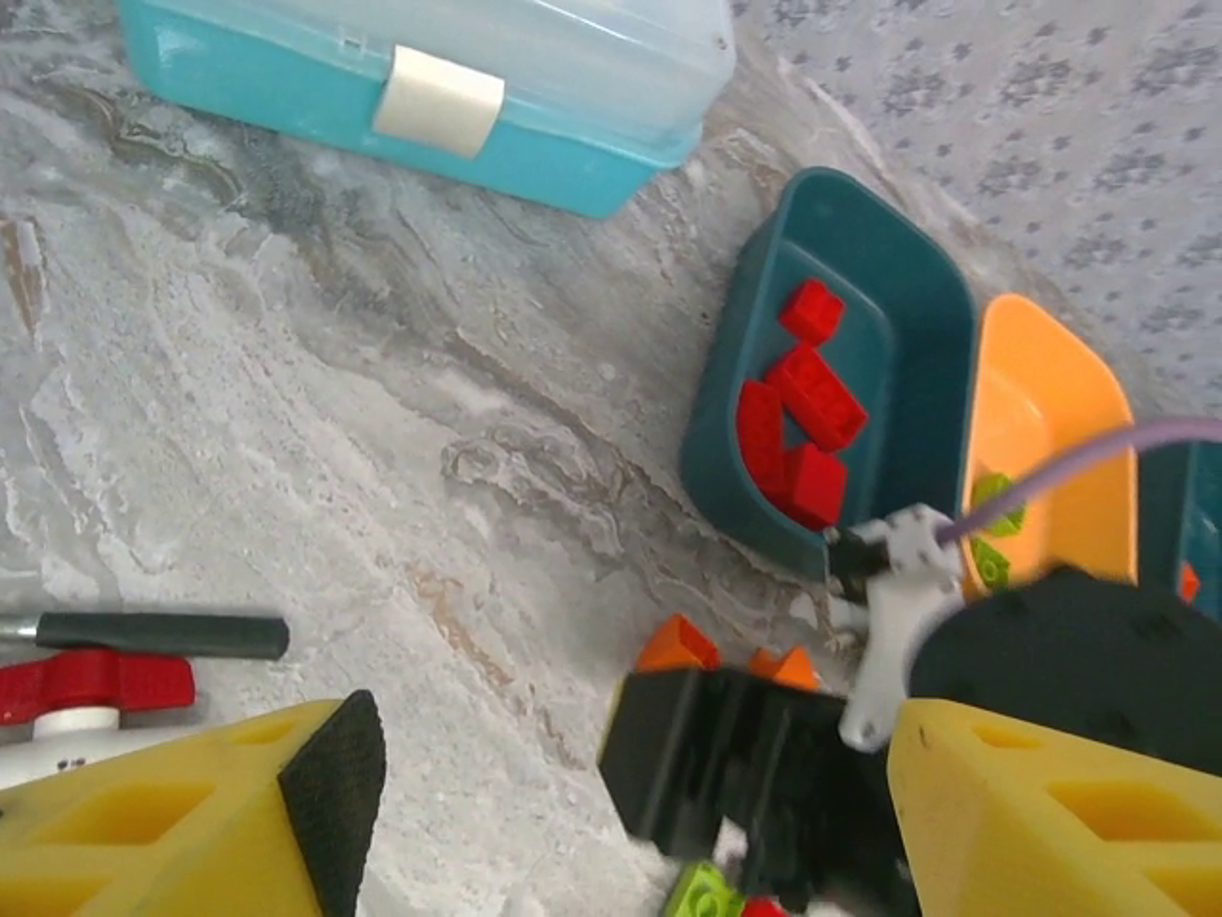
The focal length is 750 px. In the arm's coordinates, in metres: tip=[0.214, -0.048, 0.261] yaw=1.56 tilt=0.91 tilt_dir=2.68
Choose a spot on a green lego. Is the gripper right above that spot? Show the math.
Green lego: pixel (697, 883)
Going straight down, the gripper lands at: (328, 733)
Offset right in the image ≈ 0.171 m
Offset up in the image ≈ -0.067 m
Image right, in the arm's axes = (cos(yaw), sin(yaw)) = (cos(1.56), sin(1.56)) = (0.011, 1.000)
Image up, in the arm's axes = (-sin(yaw), cos(yaw)) = (-1.000, 0.011)
Move = offset right × image right + offset up × image up = 0.171 × (0.011, 1.000) + (-0.067) × (-1.000, 0.011) = (0.069, 0.170) m
New position = tip + move = (0.214, -0.048) + (0.069, 0.170) = (0.283, 0.122) m
Length of the move = √(0.069² + 0.170²) = 0.183 m
Lined up (within 0.02 m)? 0.183 ≥ 0.02, so no
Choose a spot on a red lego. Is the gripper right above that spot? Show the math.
Red lego: pixel (821, 402)
Going straight down, the gripper lands at: (328, 733)
Offset right in the image ≈ 0.258 m
Offset up in the image ≈ 0.190 m
Image right, in the arm's axes = (cos(yaw), sin(yaw)) = (cos(1.56), sin(1.56)) = (0.011, 1.000)
Image up, in the arm's axes = (-sin(yaw), cos(yaw)) = (-1.000, 0.011)
Move = offset right × image right + offset up × image up = 0.258 × (0.011, 1.000) + 0.190 × (-1.000, 0.011) = (-0.187, 0.260) m
New position = tip + move = (0.214, -0.048) + (-0.187, 0.260) = (0.027, 0.212) m
Length of the move = √((-0.187)² + 0.260²) = 0.320 m
Lined up (within 0.02 m)? 0.320 ≥ 0.02, so no
